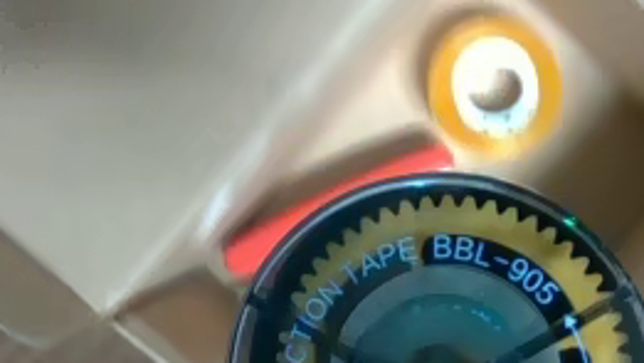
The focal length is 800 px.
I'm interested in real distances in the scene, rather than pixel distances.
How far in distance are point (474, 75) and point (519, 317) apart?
0.258 m

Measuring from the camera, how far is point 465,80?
1.091 ft

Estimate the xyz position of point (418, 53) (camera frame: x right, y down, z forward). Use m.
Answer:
(0.042, -0.054, 0.346)

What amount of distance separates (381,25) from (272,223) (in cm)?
10.4

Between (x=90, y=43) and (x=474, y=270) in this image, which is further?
(x=90, y=43)

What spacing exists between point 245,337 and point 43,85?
0.191 m

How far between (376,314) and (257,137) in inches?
6.77

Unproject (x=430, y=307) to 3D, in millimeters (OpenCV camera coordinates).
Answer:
(12, 14, 87)

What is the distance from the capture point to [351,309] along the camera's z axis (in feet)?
0.292

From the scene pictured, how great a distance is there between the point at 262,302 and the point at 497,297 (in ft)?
0.087

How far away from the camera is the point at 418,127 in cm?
34.7

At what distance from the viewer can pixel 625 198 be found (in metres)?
0.339

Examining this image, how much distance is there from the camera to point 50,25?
10.25 inches

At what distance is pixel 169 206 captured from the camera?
0.259 meters

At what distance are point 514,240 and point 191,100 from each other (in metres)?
0.183

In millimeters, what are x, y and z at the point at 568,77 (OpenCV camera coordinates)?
(107, -45, 339)

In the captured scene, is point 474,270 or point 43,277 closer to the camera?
point 474,270

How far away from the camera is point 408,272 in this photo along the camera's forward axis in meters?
0.088

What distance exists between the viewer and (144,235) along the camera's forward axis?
0.260 m

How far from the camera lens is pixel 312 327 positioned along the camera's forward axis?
3.54 inches
